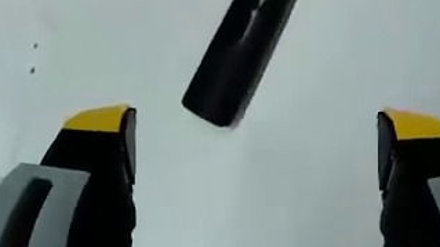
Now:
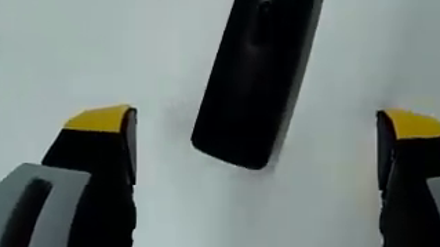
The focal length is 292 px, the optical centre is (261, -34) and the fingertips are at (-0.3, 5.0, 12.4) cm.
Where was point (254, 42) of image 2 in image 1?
[244, 41]
